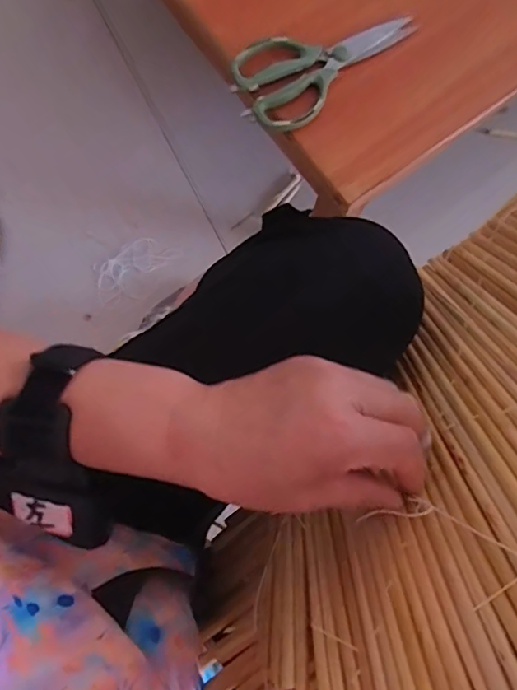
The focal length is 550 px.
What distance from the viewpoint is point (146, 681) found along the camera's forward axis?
10.34 inches

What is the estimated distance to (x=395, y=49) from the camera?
58.9 cm

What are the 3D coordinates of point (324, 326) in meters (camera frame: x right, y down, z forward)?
(0.042, -0.012, 0.349)

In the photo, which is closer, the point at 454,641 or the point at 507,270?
the point at 454,641

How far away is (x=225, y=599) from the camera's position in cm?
37.5

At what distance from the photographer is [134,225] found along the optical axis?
30.59 inches

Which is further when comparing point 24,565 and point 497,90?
point 497,90

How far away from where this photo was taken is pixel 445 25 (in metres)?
0.601

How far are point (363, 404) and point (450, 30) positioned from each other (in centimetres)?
53.5

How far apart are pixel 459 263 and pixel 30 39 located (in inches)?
33.75

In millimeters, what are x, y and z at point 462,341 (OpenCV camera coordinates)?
(131, -2, 350)

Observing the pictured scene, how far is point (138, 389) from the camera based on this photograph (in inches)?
10.35

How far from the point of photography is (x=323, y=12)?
0.585 m

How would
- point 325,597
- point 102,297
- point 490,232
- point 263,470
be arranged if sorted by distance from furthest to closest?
point 102,297, point 490,232, point 325,597, point 263,470

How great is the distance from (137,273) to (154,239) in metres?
0.054

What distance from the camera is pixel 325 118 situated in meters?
0.568

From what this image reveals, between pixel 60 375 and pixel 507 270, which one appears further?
pixel 507 270

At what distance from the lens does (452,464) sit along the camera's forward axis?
0.941 ft

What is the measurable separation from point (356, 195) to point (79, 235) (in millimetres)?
411

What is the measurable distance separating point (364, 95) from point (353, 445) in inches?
18.13

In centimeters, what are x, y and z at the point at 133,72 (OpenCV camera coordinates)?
(-19.8, -43.3, 87.3)

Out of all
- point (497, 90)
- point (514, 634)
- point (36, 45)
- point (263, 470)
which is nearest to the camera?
point (514, 634)

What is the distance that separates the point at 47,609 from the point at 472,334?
291 mm
